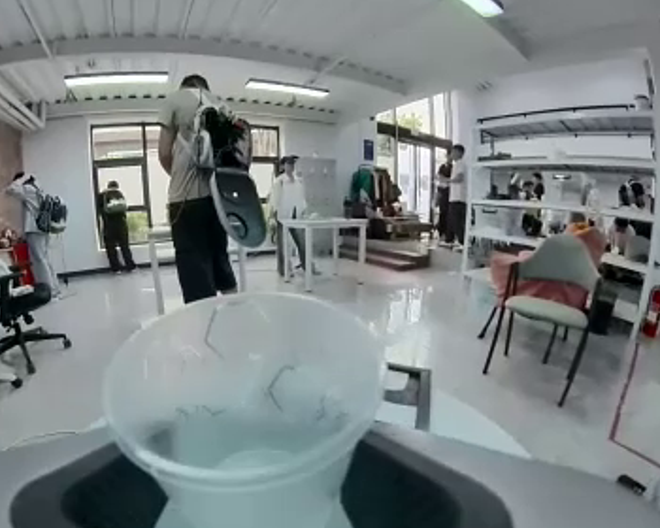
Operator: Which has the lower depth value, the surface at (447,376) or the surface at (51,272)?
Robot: The surface at (447,376)
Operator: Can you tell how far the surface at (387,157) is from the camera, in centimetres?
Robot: 650 centimetres
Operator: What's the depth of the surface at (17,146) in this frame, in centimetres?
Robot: 252 centimetres
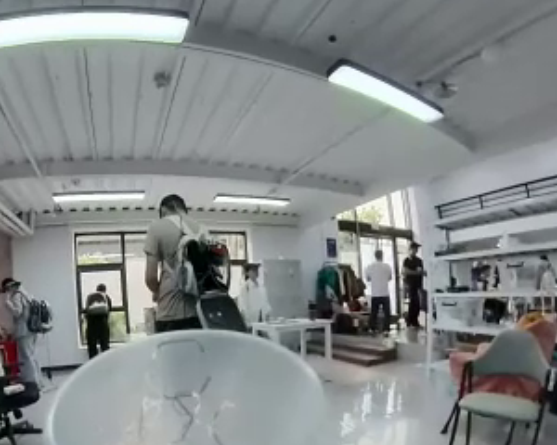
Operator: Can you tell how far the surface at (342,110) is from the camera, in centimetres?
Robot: 314 centimetres
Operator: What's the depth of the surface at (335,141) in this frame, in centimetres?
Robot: 376 centimetres
